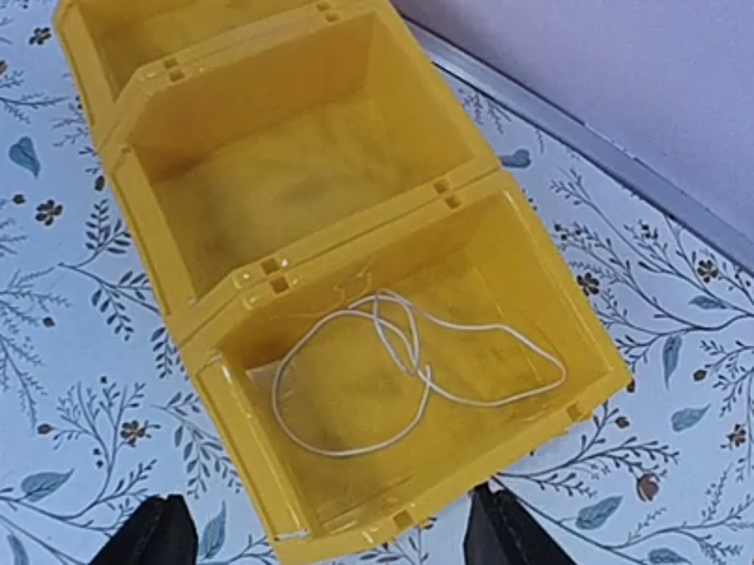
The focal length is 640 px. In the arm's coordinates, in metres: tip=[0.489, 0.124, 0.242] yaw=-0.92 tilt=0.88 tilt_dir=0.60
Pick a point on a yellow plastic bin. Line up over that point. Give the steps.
Yellow plastic bin: pixel (474, 259)
Going straight down, the gripper lands at: (304, 493)
Gap right in the picture ≈ 0.098 m
Gap up in the picture ≈ 0.123 m
Picture right, in the arm's axes = (cos(yaw), sin(yaw)) = (cos(-0.92), sin(-0.92)) = (0.606, -0.796)
Picture up, in the arm's axes = (-sin(yaw), cos(yaw)) = (0.796, 0.606)
Move = gap right × picture right + gap up × picture up = 0.098 × (0.606, -0.796) + 0.123 × (0.796, 0.606) = (0.157, -0.003) m
Goal = tip + move = (0.489, 0.124) + (0.157, -0.003) = (0.646, 0.121) m
Distance to move = √(0.157² + (-0.003)²) = 0.157 m
Lined up before the move (within 0.02 m)? 0.157 ≥ 0.02, so no
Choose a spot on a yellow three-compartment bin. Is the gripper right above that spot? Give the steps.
Yellow three-compartment bin: pixel (300, 169)
Going straight down, the gripper lands at: (304, 493)
Gap right in the picture ≈ 0.002 m
Gap up in the picture ≈ 0.184 m
Picture right, in the arm's axes = (cos(yaw), sin(yaw)) = (cos(-0.92), sin(-0.92)) = (0.606, -0.796)
Picture up, in the arm's axes = (-sin(yaw), cos(yaw)) = (0.796, 0.606)
Move = gap right × picture right + gap up × picture up = 0.002 × (0.606, -0.796) + 0.184 × (0.796, 0.606) = (0.148, 0.110) m
Goal = tip + move = (0.489, 0.124) + (0.148, 0.110) = (0.637, 0.234) m
Distance to move = √(0.148² + 0.110²) = 0.184 m
Lined up (within 0.02 m)? 0.184 ≥ 0.02, so no
